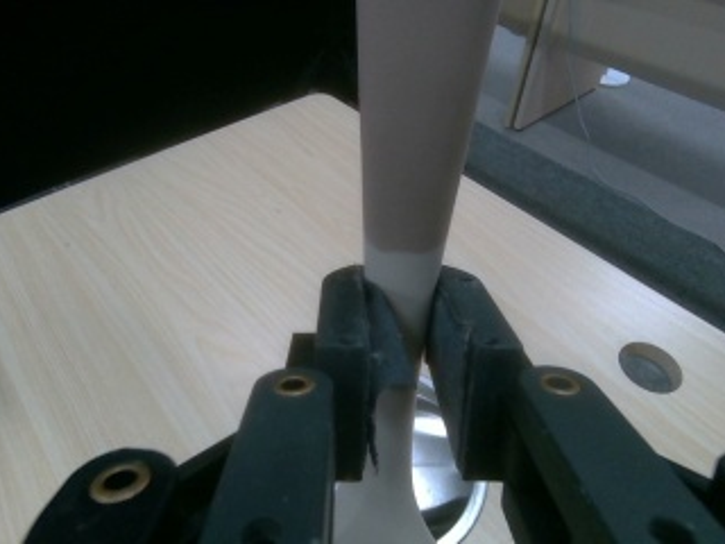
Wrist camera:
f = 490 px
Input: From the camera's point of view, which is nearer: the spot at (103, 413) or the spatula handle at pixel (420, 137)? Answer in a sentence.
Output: Of the spot at (103, 413) and the spatula handle at pixel (420, 137), the shallower in depth is the spatula handle at pixel (420, 137).
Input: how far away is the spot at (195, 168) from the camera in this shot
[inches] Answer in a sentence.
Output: The spot at (195, 168) has a depth from the camera of 22.5 in.
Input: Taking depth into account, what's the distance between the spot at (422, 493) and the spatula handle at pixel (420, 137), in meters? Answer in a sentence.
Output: Taking depth into account, the spot at (422, 493) and the spatula handle at pixel (420, 137) are 0.308 m apart.
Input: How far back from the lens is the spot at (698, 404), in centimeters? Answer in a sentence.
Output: In this image, the depth of the spot at (698, 404) is roughly 39.5 cm.
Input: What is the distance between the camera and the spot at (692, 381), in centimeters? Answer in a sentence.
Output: The z-distance from the camera to the spot at (692, 381) is 40.9 cm.
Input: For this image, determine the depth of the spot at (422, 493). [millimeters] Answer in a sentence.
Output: The spot at (422, 493) appears at a camera distance of 331 mm.
